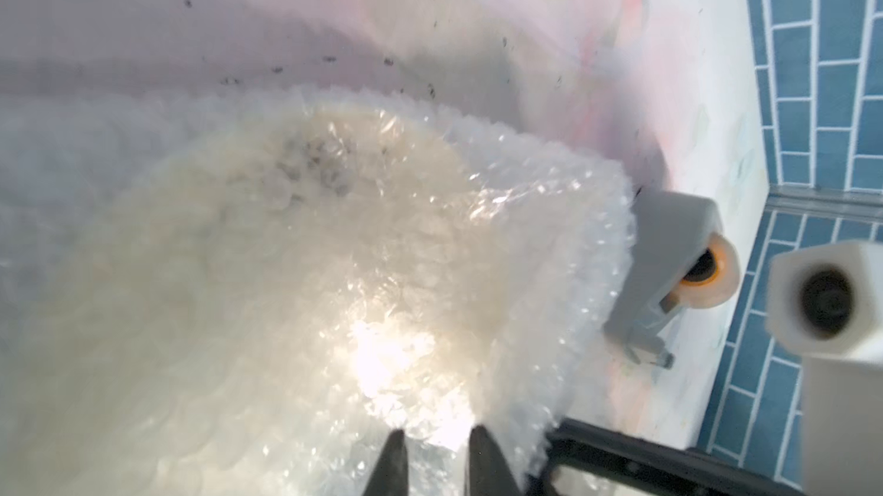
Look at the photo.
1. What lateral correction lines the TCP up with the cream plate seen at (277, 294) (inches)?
1.9 in to the left
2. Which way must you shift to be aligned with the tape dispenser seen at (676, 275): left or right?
right
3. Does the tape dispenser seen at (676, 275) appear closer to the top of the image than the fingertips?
yes
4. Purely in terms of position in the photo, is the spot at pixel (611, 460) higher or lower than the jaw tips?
lower
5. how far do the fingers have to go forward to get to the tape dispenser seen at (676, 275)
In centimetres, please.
about 14.5 cm
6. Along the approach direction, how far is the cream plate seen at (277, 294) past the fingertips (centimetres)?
about 3.0 cm
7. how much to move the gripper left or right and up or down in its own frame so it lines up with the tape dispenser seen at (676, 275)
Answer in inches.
5.9 in to the right / 2.8 in down
